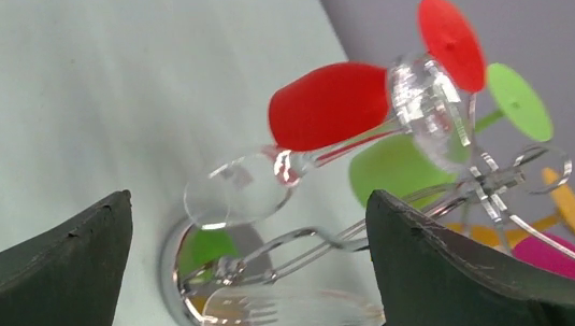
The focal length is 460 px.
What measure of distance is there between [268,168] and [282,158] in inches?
0.52

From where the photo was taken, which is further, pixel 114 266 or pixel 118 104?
pixel 118 104

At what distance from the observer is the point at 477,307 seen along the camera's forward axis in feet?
0.260

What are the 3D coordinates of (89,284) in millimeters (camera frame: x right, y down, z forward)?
(-47, 29, 107)

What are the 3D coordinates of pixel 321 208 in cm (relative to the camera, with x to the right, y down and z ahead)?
(5.0, 6.7, 70.7)

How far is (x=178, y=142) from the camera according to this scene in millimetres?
560

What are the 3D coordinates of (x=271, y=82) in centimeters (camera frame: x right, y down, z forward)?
(-2.7, -12.9, 73.4)

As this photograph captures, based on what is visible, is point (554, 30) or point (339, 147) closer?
point (339, 147)

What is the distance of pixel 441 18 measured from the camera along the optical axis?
0.327 metres

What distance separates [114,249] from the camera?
0.127 metres

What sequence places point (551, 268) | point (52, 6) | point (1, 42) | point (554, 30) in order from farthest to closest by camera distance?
1. point (554, 30)
2. point (52, 6)
3. point (1, 42)
4. point (551, 268)

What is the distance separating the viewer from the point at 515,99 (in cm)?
39.2

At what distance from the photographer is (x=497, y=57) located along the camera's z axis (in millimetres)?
823

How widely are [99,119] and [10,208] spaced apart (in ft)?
0.446

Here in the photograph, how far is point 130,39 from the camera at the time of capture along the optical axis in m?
0.562

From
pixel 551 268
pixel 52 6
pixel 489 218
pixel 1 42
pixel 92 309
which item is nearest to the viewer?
pixel 92 309

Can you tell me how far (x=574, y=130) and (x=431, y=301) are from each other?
0.811 m

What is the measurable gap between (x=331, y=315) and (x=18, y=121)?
342 mm

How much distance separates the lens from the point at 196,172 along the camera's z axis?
562mm

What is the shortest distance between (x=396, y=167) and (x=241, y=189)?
7.02 inches

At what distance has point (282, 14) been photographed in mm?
827

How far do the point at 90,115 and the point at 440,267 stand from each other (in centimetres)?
46.8

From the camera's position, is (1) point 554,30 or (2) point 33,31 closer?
(2) point 33,31
